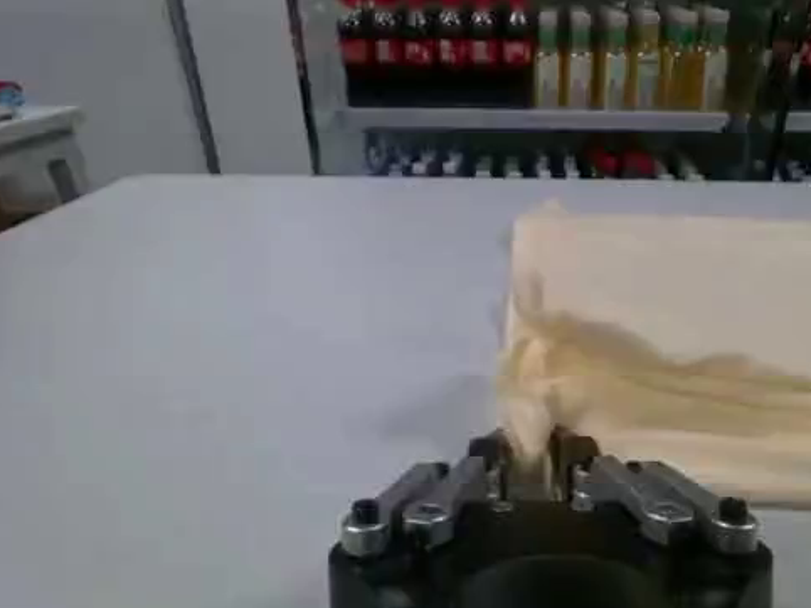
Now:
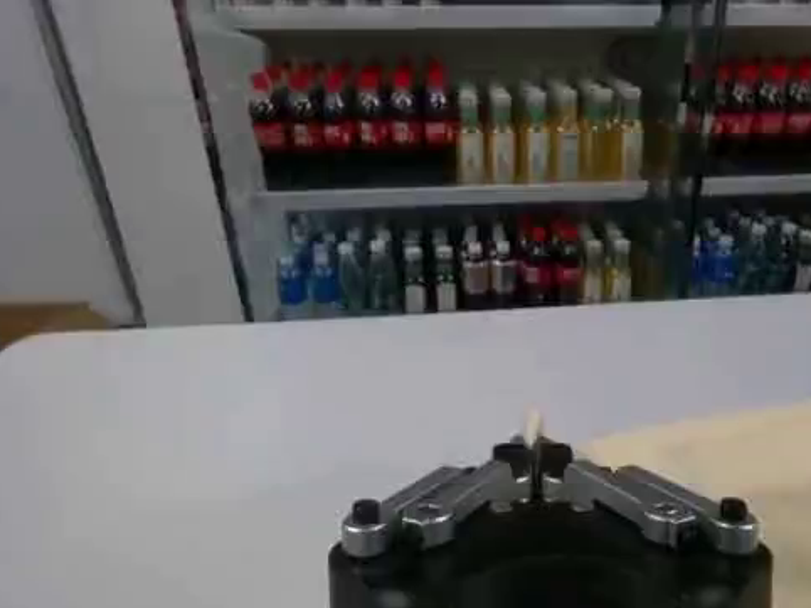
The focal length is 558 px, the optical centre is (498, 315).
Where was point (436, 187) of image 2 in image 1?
[512, 110]
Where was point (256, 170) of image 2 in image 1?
[340, 88]
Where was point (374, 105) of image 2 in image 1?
[455, 23]
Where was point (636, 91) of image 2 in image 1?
[724, 14]
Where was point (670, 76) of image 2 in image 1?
[762, 2]
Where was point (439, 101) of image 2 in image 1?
[519, 20]
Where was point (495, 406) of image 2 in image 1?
[540, 241]
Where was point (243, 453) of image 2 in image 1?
[310, 254]
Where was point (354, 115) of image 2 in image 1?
[435, 32]
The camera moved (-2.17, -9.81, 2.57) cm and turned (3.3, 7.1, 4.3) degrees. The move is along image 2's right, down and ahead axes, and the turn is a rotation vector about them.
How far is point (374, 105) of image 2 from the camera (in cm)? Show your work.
Match in image 1: (455, 23)
Lens distortion: small
Without the rotation = (455, 23) rotated by (-3.3, -7.1, -4.3) degrees = (366, 64)
Shift in y = 64 - 105 = -41 px
Pixels from centre = 64 - 315 = -251 px
Depth = (focal length * move down - pixels from centre * move ahead) / shift = (558 * (-9.81) - (-251) * 2.57) / (-41) = (-5473.98 - (-645.07)) / (-41) = -4828.91 / (-41) = 117.8 cm
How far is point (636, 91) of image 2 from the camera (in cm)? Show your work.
Match in image 1: (724, 14)
Lens distortion: small
Without the rotation = (724, 14) rotated by (-3.3, -7.1, -4.3) degrees = (622, 52)
Shift in y = 52 - 91 = -39 px
Pixels from centre = 52 - 315 = -263 px
Depth = (focal length * move down - pixels from centre * move ahead) / shift = (558 * (-9.81) - (-263) * 2.57) / (-39) = (-5473.98 - (-675.91)) / (-39) = -4798.07 / (-39) = 123.0 cm
